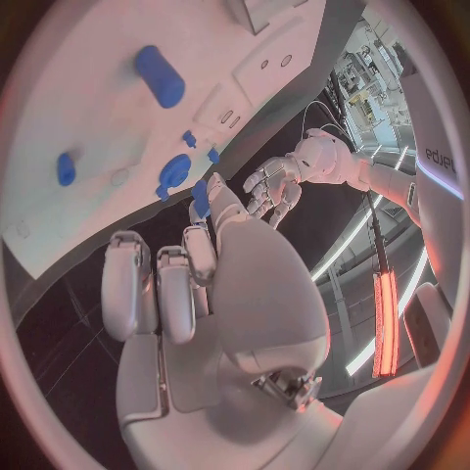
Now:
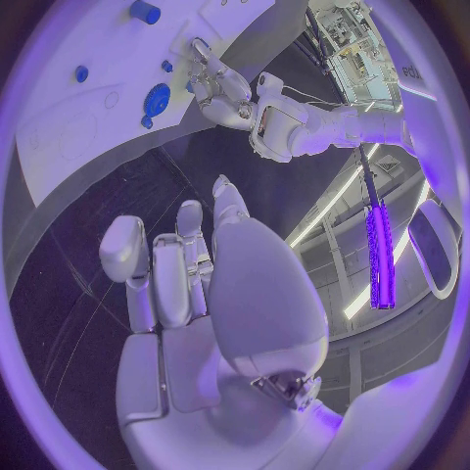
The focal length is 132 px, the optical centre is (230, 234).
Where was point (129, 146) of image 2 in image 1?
[141, 212]
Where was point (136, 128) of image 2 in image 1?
[149, 198]
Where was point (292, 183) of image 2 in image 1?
[301, 238]
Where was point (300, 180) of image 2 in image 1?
[308, 235]
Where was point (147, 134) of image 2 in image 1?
[161, 199]
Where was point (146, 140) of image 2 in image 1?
[159, 203]
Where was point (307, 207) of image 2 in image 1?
[315, 261]
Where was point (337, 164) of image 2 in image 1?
[345, 218]
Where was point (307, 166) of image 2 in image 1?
[317, 221]
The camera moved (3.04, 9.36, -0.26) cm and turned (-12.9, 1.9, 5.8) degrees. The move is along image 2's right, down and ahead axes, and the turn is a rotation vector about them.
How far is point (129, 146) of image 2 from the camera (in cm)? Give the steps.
Match in image 1: (141, 212)
Lens distortion: too large to triangulate
Estimated depth ≈ 22.6 cm
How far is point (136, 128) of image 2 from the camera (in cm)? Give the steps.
Match in image 1: (149, 198)
Lens distortion: too large to triangulate
Estimated depth ≈ 20.4 cm
